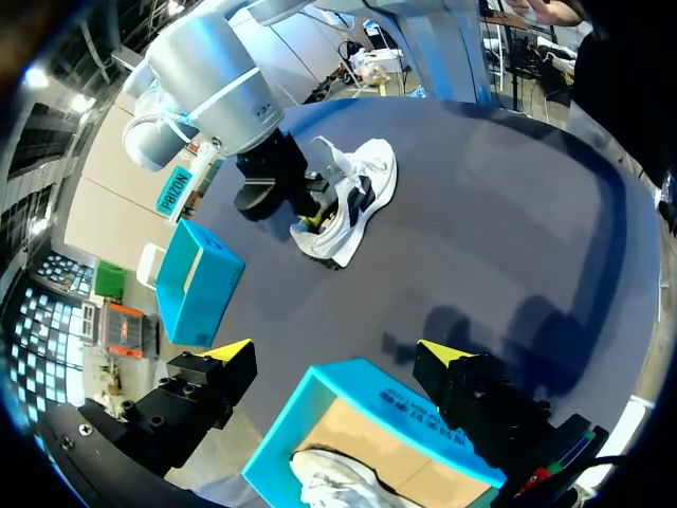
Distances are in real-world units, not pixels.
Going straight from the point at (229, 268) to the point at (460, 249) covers 0.547 m.
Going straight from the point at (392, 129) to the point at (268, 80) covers 2.178 m.
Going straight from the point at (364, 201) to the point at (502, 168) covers 0.291 m.
